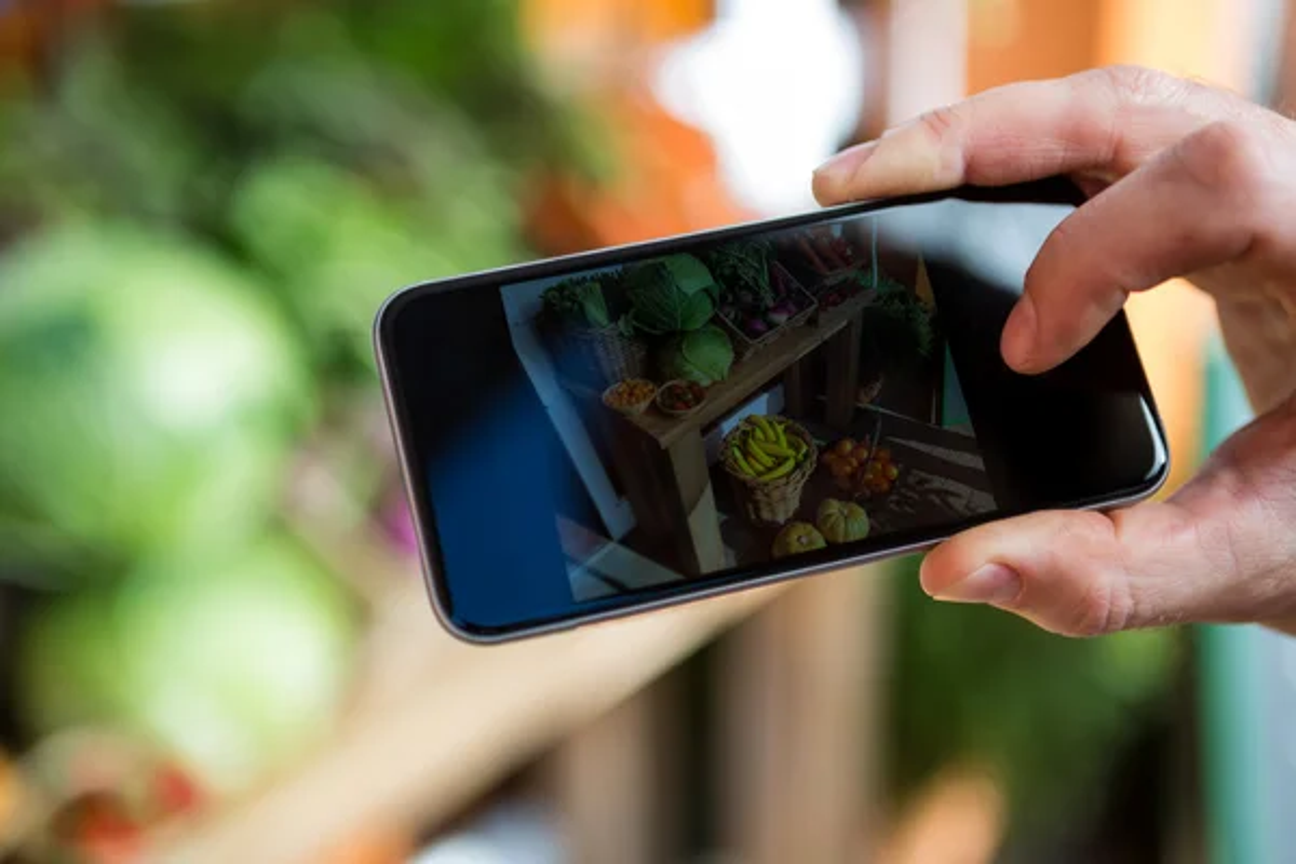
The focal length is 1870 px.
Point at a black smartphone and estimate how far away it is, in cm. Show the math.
Pixel: (744, 407)
Edges: (400, 459), (1132, 348)
Apparent span = √((1132 − 400)² + (459 − 348)²) = 740 px
Real span ≈ 13.7 cm
Distance from the camera = focal length × real span ÷ apparent span = 1870 × 13.7 ÷ 740 = 34.6 cm
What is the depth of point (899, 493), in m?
0.347
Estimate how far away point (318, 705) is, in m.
0.447
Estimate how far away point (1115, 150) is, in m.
0.355
